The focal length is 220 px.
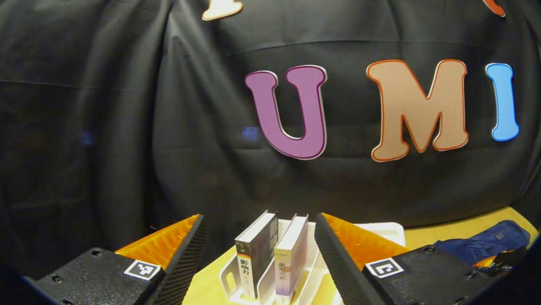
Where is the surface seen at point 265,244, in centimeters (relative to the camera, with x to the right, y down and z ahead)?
(-0.8, 22.0, 41.1)

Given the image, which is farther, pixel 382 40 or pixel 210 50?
pixel 210 50

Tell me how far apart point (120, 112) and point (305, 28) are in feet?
2.27

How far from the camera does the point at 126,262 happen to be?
66mm

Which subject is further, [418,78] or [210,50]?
[210,50]

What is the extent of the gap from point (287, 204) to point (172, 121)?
525mm

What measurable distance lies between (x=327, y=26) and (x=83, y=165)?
918 mm

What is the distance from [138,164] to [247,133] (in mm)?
397

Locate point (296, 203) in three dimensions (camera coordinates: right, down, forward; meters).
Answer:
(0.092, 0.202, 0.722)

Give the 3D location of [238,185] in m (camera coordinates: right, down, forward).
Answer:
(-0.118, 0.140, 0.779)

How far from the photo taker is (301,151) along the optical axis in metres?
0.65

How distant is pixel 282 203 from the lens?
0.75 m

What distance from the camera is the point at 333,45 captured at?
54.3 centimetres

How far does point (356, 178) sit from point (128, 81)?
32.91 inches

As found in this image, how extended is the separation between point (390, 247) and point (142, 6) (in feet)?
3.60

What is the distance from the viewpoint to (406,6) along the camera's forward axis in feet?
1.37

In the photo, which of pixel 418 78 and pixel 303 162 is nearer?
pixel 418 78

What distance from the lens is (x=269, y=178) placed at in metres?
0.74

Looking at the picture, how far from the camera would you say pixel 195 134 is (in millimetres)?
724

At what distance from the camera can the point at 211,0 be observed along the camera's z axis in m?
0.70

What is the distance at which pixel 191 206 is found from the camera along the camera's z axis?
0.72 metres
